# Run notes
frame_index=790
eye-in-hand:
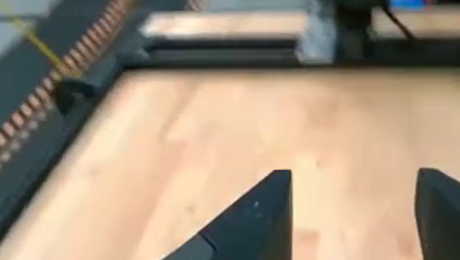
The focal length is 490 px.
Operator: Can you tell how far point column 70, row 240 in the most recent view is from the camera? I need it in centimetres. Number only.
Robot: 57.0
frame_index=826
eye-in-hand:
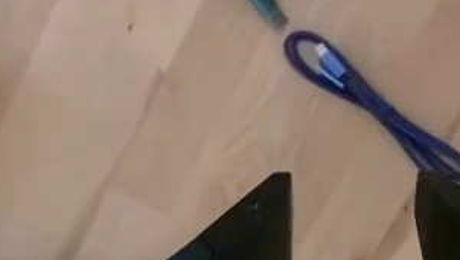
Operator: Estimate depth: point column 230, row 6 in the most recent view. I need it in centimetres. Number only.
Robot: 33.8
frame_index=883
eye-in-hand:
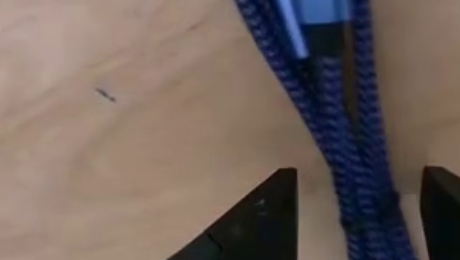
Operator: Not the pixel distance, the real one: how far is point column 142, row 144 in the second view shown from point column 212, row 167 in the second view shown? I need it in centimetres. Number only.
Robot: 5.3
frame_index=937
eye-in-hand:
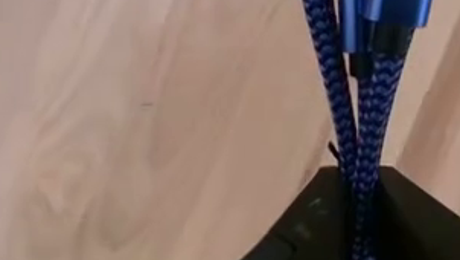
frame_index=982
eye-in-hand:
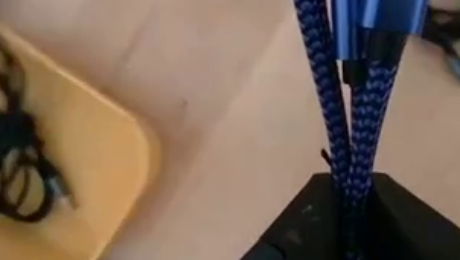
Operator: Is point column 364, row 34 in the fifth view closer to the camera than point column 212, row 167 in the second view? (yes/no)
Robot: Yes.
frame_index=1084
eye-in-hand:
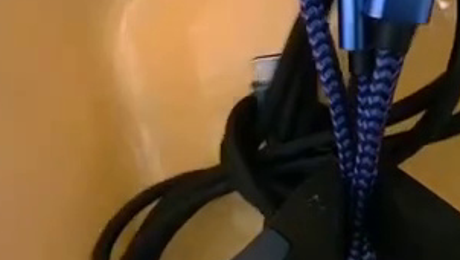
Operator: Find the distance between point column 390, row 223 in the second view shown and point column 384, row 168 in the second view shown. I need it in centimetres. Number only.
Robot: 3.9
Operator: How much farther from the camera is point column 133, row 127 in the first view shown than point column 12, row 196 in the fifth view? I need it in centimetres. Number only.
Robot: 28.5
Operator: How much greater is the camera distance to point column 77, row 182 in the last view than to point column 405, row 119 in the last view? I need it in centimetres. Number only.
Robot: 3.7
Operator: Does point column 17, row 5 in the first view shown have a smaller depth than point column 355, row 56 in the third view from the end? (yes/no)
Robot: No.
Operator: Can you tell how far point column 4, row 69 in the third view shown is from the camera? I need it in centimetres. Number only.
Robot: 12.5
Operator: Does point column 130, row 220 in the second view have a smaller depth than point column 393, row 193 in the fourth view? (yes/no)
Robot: No.
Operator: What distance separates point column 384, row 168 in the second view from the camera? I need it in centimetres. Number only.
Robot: 32.8
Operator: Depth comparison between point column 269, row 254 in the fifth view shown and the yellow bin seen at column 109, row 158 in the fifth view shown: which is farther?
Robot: yellow bin seen at column 109, row 158 in the fifth view shown
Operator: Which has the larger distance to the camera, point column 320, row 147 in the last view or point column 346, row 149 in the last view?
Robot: point column 320, row 147 in the last view
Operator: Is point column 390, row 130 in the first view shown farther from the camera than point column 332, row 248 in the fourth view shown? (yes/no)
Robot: Yes.
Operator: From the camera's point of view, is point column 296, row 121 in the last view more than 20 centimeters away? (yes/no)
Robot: No.
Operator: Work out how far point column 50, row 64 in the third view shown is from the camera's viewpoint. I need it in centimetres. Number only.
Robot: 12.2
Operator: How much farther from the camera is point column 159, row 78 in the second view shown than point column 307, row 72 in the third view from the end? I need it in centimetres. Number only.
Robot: 10.4
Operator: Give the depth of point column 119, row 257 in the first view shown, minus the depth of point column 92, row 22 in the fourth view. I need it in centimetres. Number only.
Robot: 29.8
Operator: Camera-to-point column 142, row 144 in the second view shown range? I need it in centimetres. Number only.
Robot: 36.8
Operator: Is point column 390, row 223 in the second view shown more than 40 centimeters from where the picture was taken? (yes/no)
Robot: No.
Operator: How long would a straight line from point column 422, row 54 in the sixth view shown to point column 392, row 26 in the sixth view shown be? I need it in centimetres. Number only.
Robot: 5.9
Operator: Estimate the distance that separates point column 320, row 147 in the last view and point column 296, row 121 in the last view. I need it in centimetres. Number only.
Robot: 0.9
